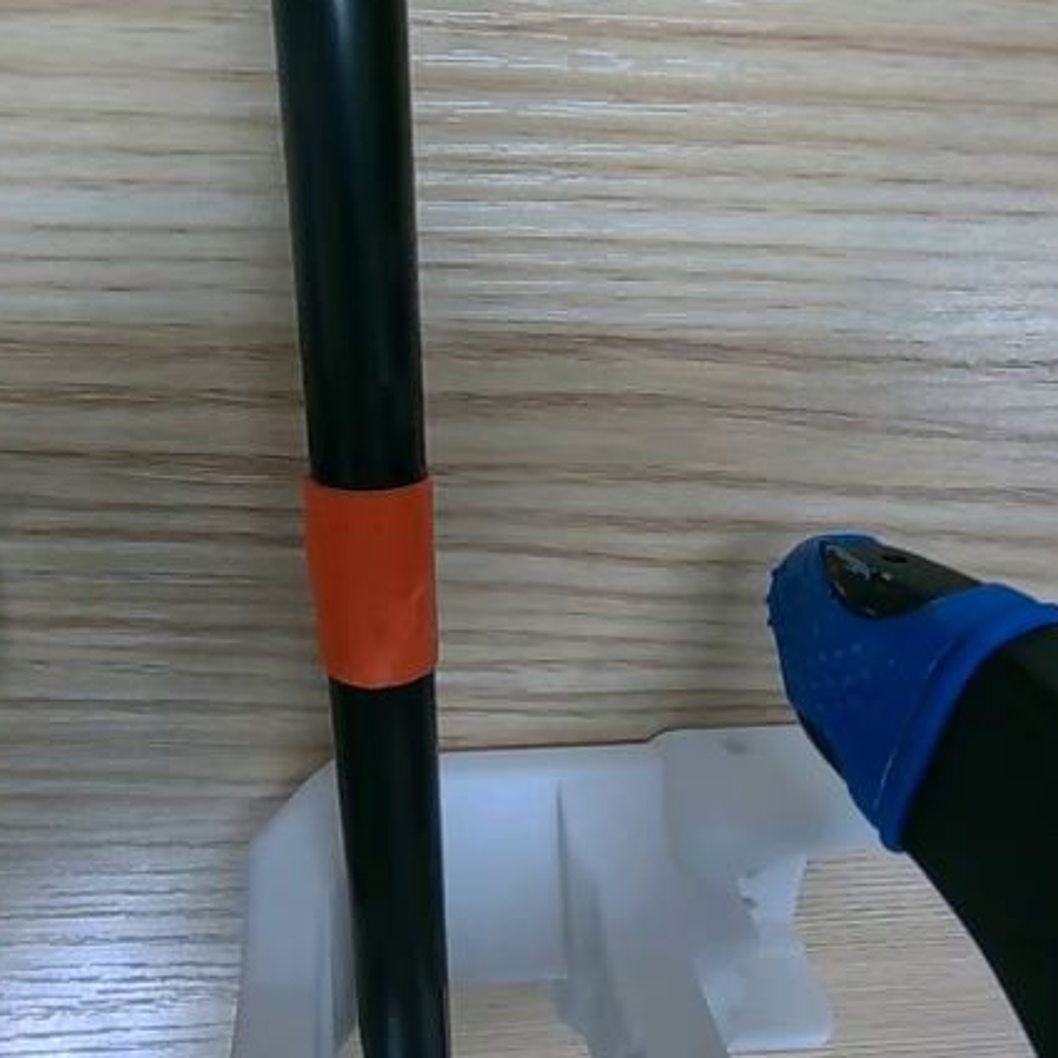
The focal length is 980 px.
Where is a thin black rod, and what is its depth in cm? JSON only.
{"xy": [349, 242], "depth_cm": 8.4}
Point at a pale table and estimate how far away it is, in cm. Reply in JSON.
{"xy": [847, 242], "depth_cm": 12.0}
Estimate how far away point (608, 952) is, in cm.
12.4
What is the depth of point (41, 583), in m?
0.13
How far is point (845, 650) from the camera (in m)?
0.10
